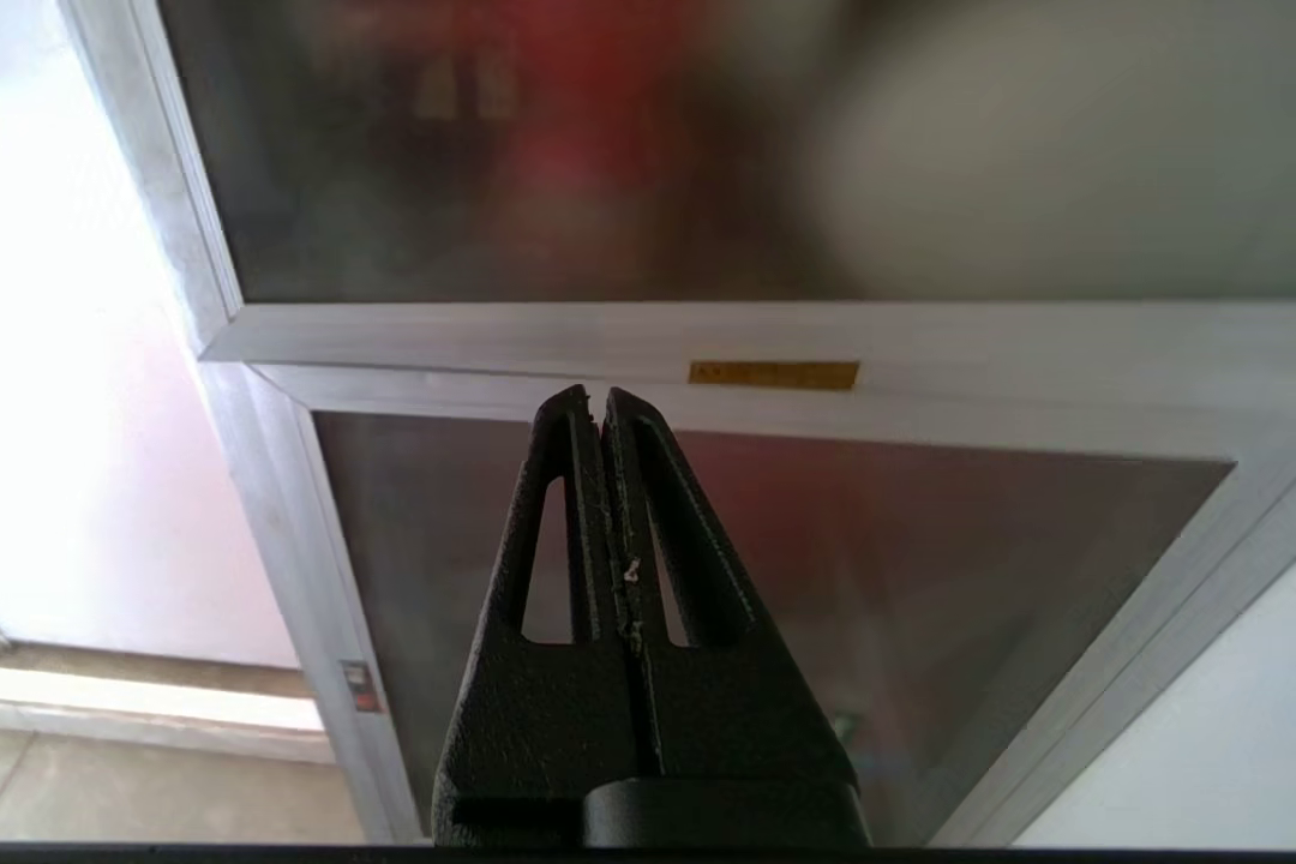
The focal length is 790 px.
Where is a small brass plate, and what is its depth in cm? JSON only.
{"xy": [775, 375], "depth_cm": 42.3}
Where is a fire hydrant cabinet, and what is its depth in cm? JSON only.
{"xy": [840, 329], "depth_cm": 39.9}
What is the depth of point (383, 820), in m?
0.894
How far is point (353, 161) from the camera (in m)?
0.375
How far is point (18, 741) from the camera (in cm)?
124.0
